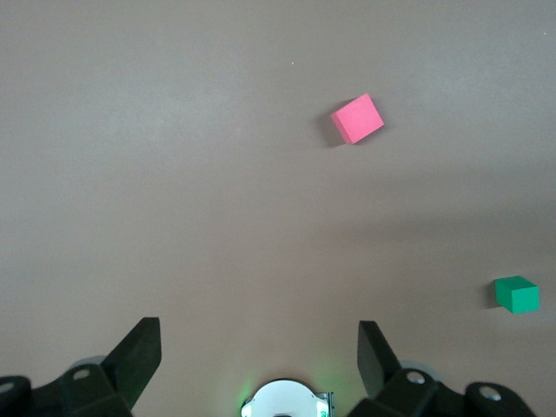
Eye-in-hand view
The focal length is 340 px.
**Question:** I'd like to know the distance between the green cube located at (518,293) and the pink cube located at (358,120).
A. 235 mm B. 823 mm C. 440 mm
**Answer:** C

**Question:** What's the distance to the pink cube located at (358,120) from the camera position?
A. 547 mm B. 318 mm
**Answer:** A

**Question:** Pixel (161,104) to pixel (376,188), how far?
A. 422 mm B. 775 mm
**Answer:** A

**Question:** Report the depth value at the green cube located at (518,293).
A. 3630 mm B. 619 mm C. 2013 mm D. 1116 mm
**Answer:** B

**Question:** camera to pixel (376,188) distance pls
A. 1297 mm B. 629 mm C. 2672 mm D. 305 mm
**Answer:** B

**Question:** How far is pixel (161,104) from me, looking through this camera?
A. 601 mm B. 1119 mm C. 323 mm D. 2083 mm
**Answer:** A

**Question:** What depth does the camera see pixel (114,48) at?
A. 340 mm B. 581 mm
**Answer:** B

